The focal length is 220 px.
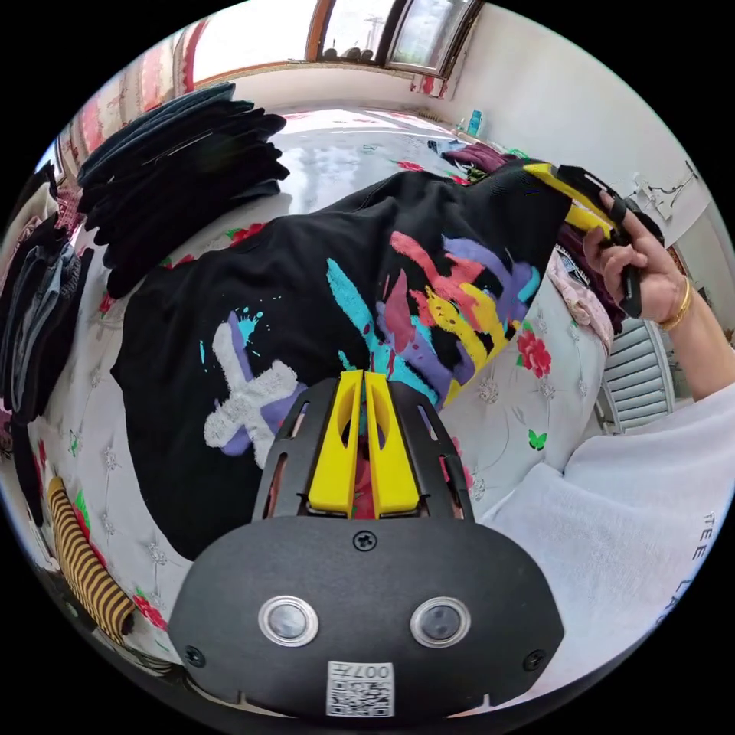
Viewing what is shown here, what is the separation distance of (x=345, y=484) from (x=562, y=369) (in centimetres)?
36.1

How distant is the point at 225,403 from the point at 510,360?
29.4cm

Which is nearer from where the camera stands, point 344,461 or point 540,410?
point 344,461

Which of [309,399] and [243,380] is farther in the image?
[243,380]

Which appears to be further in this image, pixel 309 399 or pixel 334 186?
pixel 334 186

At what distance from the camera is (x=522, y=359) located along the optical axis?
0.234 meters

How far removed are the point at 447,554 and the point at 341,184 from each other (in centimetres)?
48.8

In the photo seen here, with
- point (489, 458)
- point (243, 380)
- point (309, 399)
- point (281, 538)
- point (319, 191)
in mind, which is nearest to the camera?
point (281, 538)

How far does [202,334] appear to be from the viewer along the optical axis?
0.151 m

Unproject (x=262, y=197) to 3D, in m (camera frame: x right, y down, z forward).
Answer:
(-0.190, -0.311, 0.272)

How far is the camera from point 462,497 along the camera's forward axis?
63 millimetres

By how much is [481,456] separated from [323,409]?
7.26 inches

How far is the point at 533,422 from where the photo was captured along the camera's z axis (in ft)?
0.720

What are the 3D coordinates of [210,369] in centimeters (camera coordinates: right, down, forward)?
(-13.0, -0.4, 14.7)

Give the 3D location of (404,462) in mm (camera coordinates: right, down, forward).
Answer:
(12, 32, 74)

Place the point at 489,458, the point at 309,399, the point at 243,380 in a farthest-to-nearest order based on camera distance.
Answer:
the point at 489,458 > the point at 243,380 > the point at 309,399

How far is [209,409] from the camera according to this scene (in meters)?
0.141

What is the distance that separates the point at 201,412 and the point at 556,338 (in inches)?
18.34

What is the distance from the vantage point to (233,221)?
0.248 metres

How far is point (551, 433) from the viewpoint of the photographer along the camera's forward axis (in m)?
0.220

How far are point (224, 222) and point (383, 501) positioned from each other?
0.413 m

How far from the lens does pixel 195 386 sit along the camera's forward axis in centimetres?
14.2

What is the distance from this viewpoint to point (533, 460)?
0.206 meters
